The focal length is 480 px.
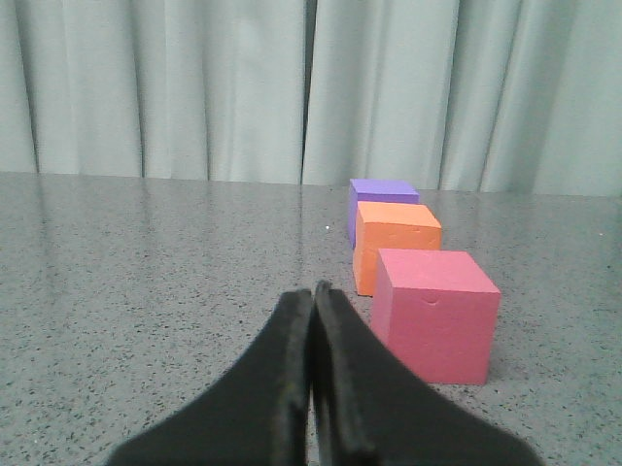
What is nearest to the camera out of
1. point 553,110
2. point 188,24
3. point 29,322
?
point 29,322

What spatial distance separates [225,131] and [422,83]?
0.30 m

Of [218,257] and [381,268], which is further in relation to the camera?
[218,257]

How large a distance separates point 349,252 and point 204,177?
34.4 cm

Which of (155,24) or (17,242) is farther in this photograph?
(155,24)

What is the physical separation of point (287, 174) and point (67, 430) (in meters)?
0.53

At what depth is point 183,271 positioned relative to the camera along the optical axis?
16.16 inches

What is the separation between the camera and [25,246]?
449 mm

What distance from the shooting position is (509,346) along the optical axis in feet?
1.05

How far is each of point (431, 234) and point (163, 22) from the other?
0.51m

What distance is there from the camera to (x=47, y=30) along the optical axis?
0.66m

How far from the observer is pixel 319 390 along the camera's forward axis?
3.88 inches

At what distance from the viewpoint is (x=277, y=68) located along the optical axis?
68.3cm

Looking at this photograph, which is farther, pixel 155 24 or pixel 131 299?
pixel 155 24

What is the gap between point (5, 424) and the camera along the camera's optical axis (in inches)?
9.16

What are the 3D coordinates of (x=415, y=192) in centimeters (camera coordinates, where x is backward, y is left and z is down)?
(-46.7, -10.2, -1.8)

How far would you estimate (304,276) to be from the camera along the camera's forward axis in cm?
41.3

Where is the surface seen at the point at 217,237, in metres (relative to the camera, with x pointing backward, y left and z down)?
(-0.495, 0.098, 0.027)

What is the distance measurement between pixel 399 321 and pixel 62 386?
0.617 feet

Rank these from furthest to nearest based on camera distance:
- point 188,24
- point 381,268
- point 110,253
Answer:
point 188,24, point 110,253, point 381,268

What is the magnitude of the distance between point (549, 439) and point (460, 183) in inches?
20.88

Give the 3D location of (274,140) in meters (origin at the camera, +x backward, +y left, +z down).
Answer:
(-0.715, 0.056, -0.107)

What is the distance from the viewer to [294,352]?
3.41 inches
